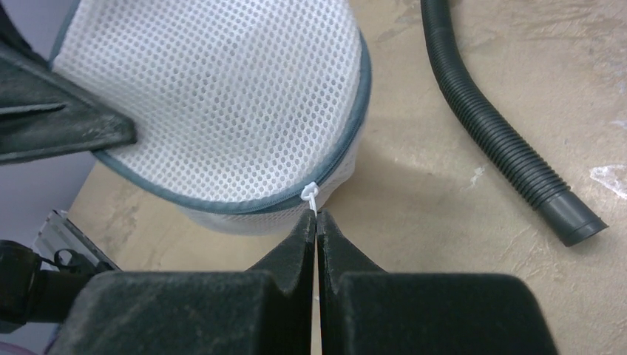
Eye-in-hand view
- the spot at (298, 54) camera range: 16.1 cm.
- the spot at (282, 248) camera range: 9.6 cm.
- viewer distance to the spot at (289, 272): 7.8 cm.
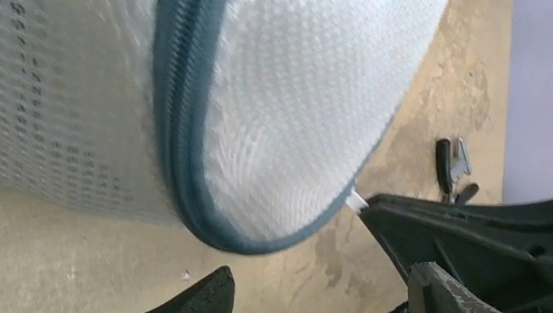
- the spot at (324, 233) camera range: 34.9 cm.
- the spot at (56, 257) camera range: 21.7 cm.
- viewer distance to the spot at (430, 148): 46.6 cm.
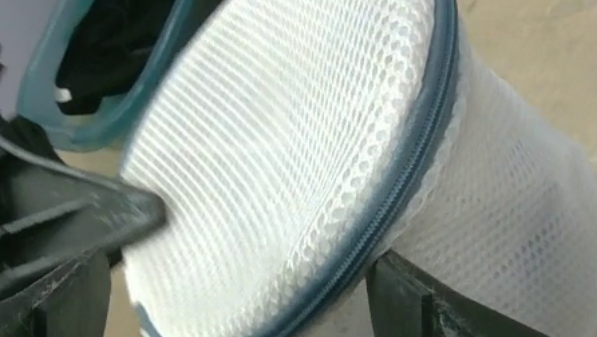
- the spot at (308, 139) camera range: 18.4 cm.
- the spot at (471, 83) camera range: 16.5 cm.
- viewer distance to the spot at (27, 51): 70.0 cm.
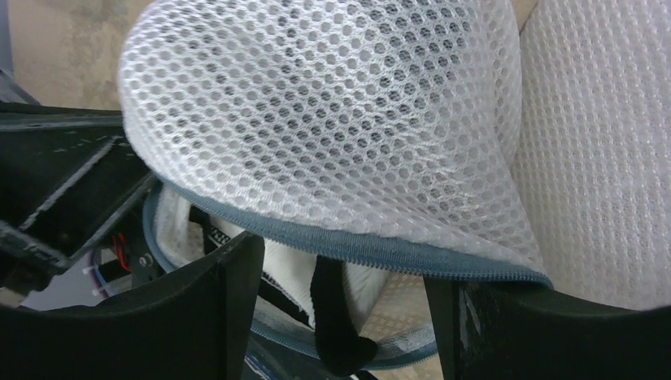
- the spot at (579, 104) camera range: 14.4 cm.
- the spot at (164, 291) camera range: 8.1 cm.
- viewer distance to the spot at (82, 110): 15.8 cm.
